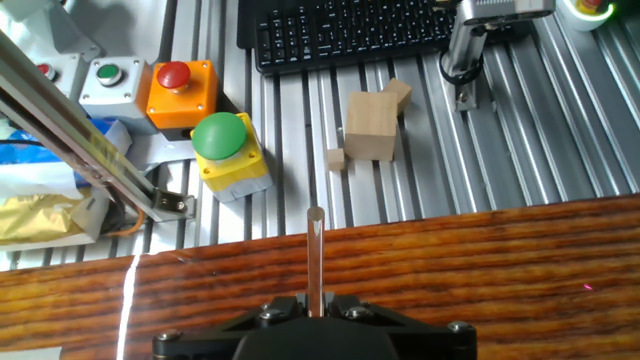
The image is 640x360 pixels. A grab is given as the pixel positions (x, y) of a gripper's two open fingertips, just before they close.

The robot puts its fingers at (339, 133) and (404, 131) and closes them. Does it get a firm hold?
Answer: Yes

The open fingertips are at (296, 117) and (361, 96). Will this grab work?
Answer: No

